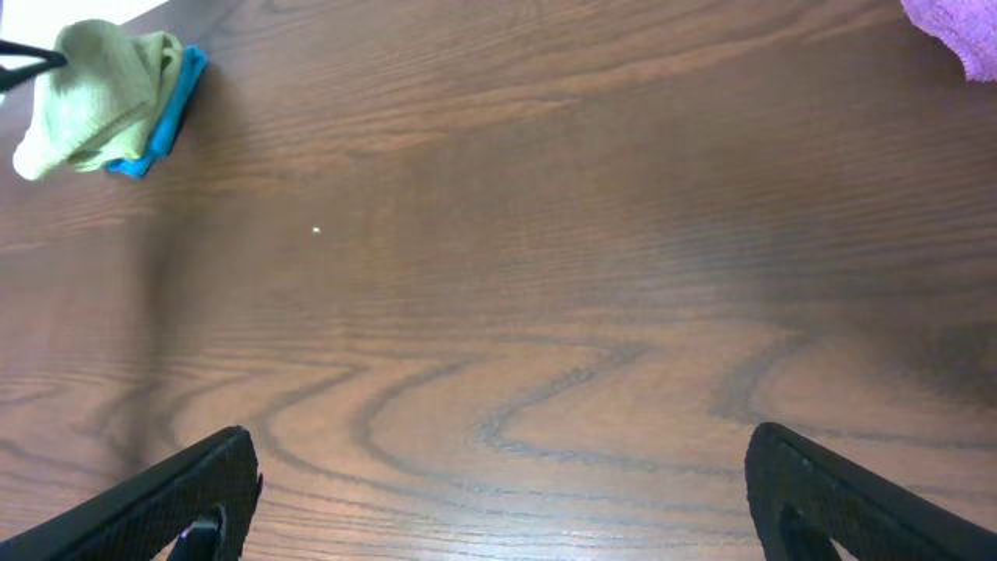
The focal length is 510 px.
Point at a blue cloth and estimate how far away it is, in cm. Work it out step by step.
Position in the image: (133, 169)
Opposite edges: (126, 175), (206, 57)
Apparent size = √((206 − 126)² + (175 − 57)²) = 143 px
Real size ≈ 16.3 cm
Distance = focal length × real size / apparent size = 510 × 16.3 / 143 = 58.1 cm
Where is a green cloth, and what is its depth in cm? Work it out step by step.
Position in the image: (102, 95)
Opposite edges: (35, 87), (155, 122)
Apparent size = √((155 − 35)² + (122 − 87)²) = 125 px
Real size ≈ 13.5 cm
Distance = focal length × real size / apparent size = 510 × 13.5 / 125 = 55.1 cm
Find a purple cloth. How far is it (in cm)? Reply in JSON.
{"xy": [943, 25], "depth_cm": 26.3}
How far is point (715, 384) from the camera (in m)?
0.270
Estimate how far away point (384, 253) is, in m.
0.391
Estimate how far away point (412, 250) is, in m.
0.381
